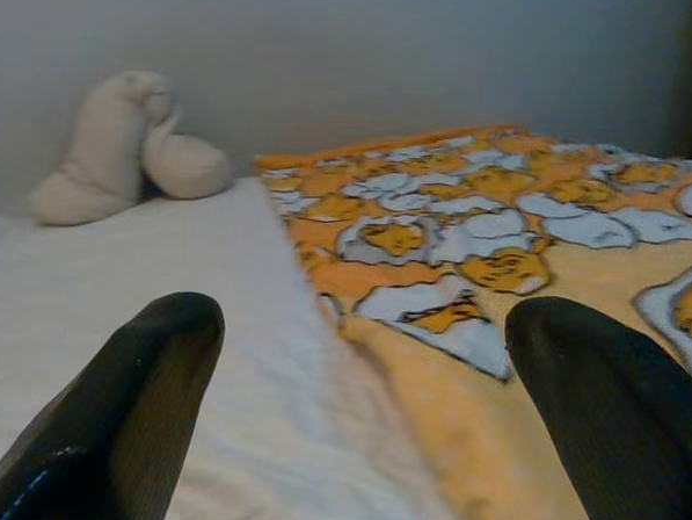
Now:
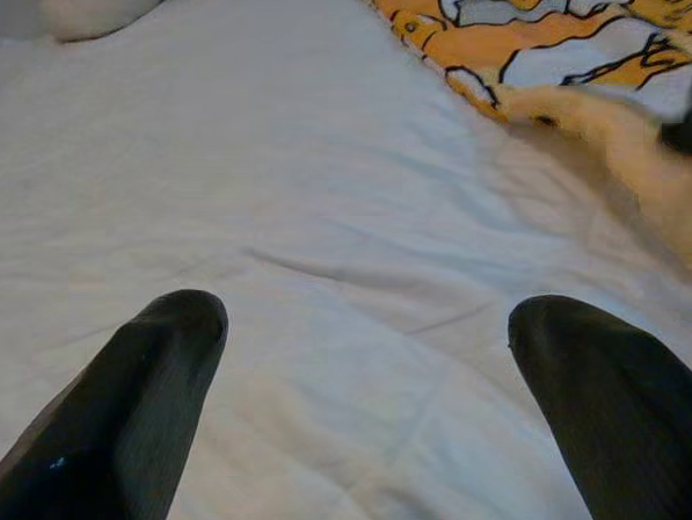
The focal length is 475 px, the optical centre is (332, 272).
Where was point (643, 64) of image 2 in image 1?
[453, 312]
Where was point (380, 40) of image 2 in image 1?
[285, 262]
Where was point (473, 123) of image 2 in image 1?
[326, 342]
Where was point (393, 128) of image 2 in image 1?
[264, 338]
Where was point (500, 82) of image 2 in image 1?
[352, 311]
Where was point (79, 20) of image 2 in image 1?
[57, 211]
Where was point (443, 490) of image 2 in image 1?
out of view
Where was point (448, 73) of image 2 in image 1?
[319, 297]
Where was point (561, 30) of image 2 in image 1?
[415, 275]
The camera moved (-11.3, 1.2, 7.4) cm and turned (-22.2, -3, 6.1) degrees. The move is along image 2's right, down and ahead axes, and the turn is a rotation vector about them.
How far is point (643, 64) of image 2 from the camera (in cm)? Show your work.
In image 1: (453, 312)
Lens distortion: small
Without the rotation = (453, 312) rotated by (22.2, 3, -6.1) degrees = (480, 107)
Disparity in x = 480 − 643 = -163 px
Pixels from centre = 480 − 332 = 148 px
Depth = (focal length × move right − pixels from centre × move ahead) ÷ disparity = (475 × (-11.3) − 148 × 7.4) ÷ (-163) = (-5367.5 − 1095.2) ÷ (-163) = -6462.7 ÷ (-163) = 39.6 cm
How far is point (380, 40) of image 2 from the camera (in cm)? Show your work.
In image 1: (285, 262)
Lens distortion: small
Without the rotation = (285, 262) rotated by (22.2, 3, -6.1) degrees = (296, 72)
Disparity in x = 296 − 380 = -84 px
Pixels from centre = 296 − 332 = -36 px
Depth = (focal length × move right − pixels from centre × move ahead) ÷ disparity = (475 × (-11.3) − (-36) × 7.4) ÷ (-84) = (-5367.5 − (-266.4)) ÷ (-84) = -5101.1 ÷ (-84) = 60.7 cm
